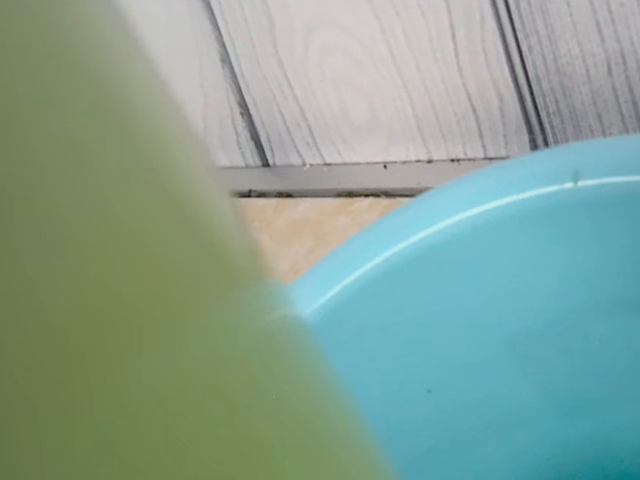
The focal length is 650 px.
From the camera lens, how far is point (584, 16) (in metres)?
0.282

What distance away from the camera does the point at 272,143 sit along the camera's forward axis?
49.2cm

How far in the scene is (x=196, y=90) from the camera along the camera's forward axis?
479mm

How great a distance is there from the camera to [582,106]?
320 millimetres

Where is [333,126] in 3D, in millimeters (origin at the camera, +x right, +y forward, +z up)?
(14, 442, 66)

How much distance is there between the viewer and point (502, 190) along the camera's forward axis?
5.81 inches

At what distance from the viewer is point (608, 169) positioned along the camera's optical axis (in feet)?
0.438

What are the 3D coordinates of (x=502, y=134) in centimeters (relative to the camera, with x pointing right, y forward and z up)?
(10.5, 36.9, 5.7)

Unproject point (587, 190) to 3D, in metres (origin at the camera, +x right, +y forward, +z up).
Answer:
(0.058, 0.135, 0.011)

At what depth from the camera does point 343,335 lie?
0.161 meters

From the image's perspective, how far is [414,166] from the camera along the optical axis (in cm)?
42.4

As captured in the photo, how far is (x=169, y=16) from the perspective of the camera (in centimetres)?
42.8
